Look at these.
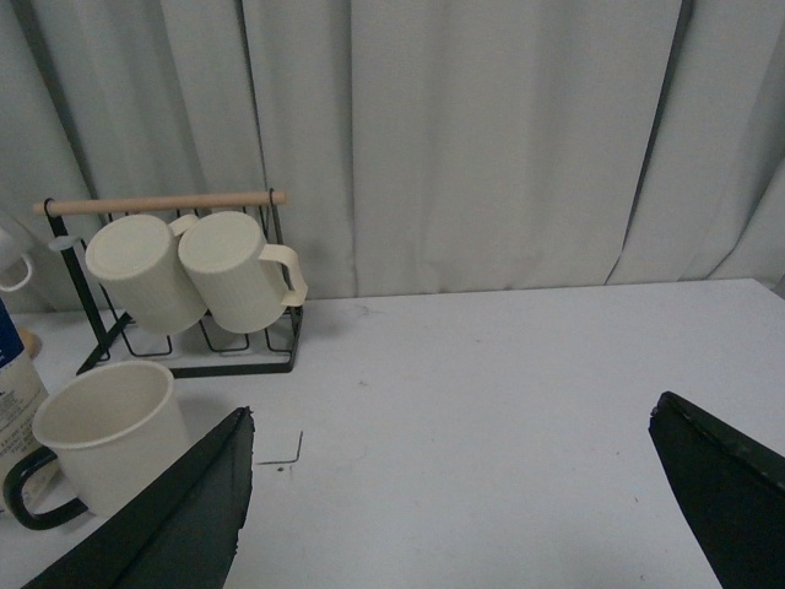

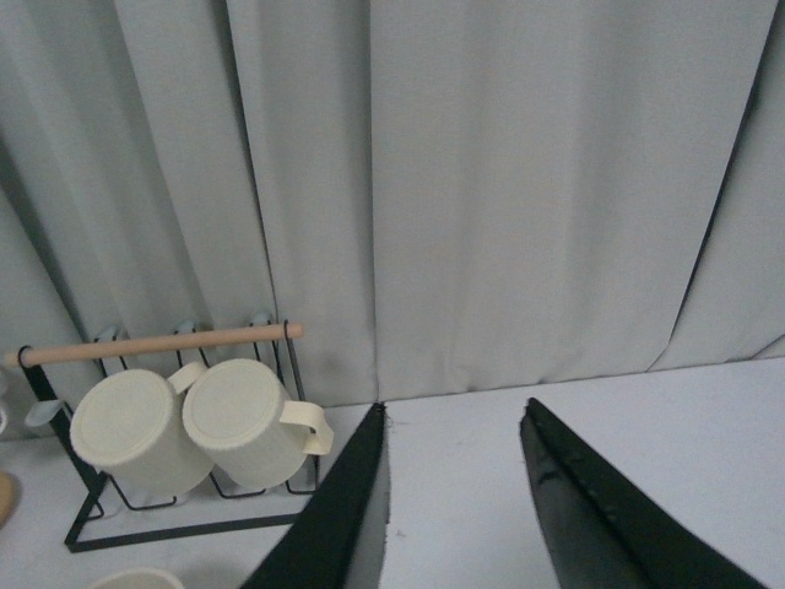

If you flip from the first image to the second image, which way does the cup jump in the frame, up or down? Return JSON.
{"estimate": "down"}
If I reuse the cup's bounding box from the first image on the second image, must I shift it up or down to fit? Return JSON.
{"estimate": "down"}
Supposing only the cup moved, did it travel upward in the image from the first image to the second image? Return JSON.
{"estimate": "no"}
